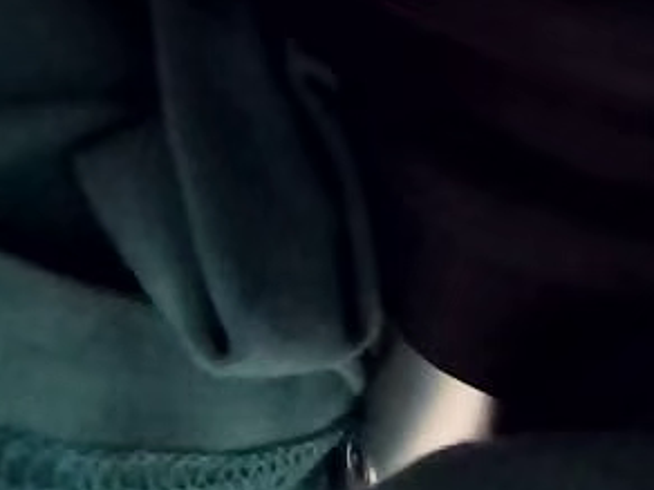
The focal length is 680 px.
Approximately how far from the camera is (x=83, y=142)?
0.069m

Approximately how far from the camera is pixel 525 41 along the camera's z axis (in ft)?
0.214

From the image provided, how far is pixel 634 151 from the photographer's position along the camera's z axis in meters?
0.066

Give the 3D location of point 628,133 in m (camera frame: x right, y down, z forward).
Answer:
(0.030, -0.011, 0.066)

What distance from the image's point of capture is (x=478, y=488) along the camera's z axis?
0.067m

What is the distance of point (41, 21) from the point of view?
0.067 metres

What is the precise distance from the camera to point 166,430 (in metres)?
0.076

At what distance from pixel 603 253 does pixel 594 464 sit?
2.1cm

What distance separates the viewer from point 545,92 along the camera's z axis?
0.218 ft

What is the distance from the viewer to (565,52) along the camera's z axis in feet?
0.213

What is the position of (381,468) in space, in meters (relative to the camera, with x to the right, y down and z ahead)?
(0.007, 0.029, 0.087)

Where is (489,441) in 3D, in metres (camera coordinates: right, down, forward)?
(0.017, 0.021, 0.072)

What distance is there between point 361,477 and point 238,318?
1.34 inches

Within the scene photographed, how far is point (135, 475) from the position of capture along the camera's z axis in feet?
0.244
